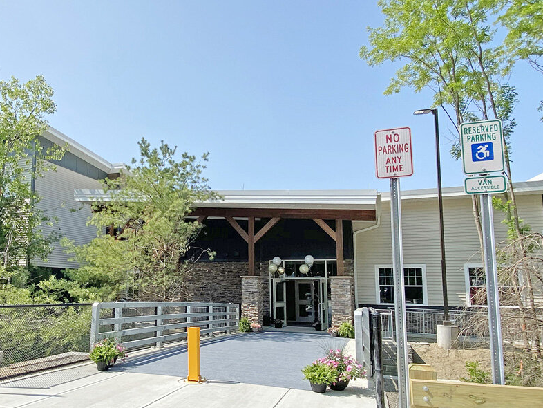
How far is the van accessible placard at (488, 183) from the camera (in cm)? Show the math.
Endpoints: (464, 186), (507, 183)
True span ≈ 35.8 cm
Span in pixels = sqrt((507 - 464)^2 + (186 - 183)^2) = 43 px
Focal length ≈ 470 px
Distance = focal length * true span / span in pixels = 470 * 35.8 / 43 = 391.3 cm
